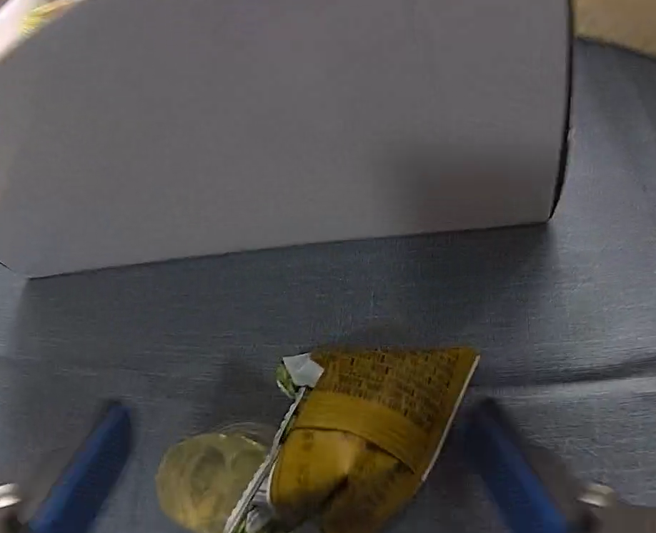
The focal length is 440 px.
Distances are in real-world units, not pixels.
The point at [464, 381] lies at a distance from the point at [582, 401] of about 0.039 m.
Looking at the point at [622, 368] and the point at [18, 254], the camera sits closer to the point at [622, 368].
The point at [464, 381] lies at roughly 0.118 m from the camera.
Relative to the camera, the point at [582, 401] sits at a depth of 0.112 m.
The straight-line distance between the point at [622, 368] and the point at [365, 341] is 0.086 m.
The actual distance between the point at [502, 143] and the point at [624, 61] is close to 0.132 m.
